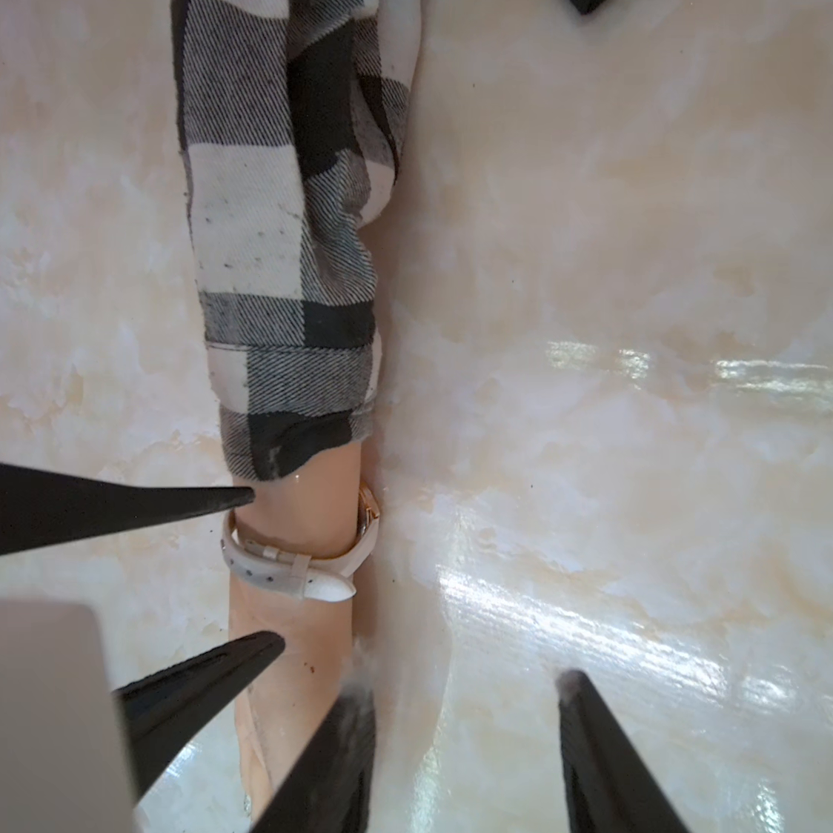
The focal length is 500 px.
end effector line-up move for the plaid sleeve ... 1.9 inches to the left, then 4.4 inches up
the plaid sleeve depth along approach from the gripper tips ... 4.2 inches
